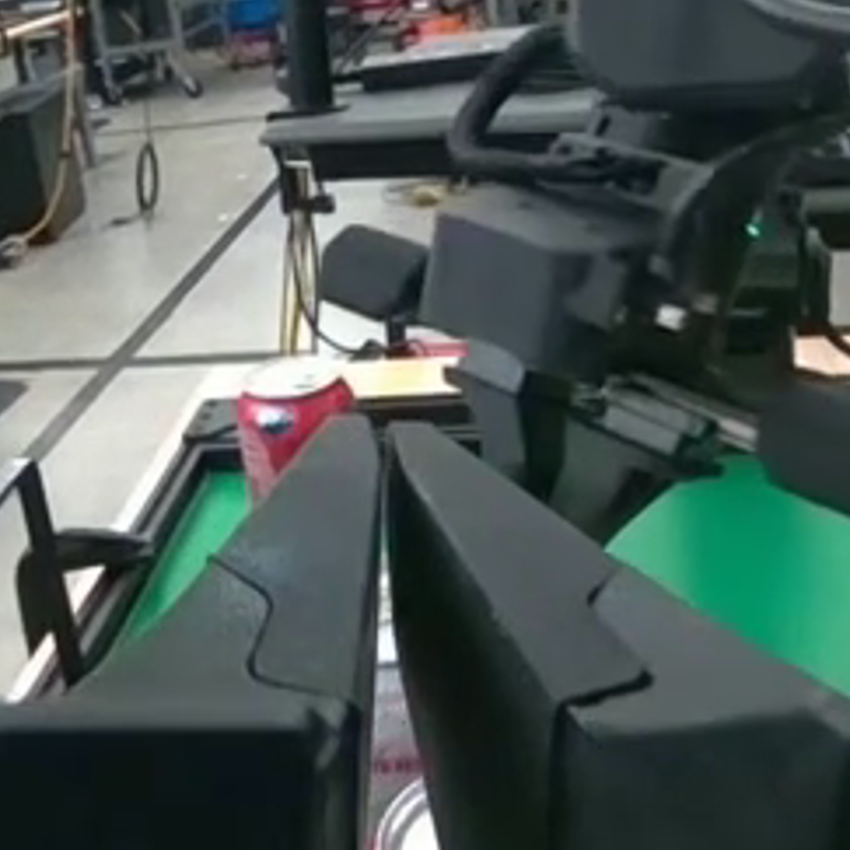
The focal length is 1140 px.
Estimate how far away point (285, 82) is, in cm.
122.3
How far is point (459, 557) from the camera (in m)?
0.076
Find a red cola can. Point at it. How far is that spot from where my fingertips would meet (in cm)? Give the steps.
Where the fingertips would meet: at (381, 467), depth ≈ 11.0 cm
Red cola can: at (278, 414), depth ≈ 59.8 cm
Forward = object depth - fingertip depth = 59.8 - 11.0 = 48.8 cm
Right of the fingertips ≈ -0.9 cm
Down from the fingertips ≈ 5.7 cm
Distance = √(forward² + right² + down²) = √(48.8² + (-0.9)² + 5.7²) = 49.1 cm
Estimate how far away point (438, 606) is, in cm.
8.1
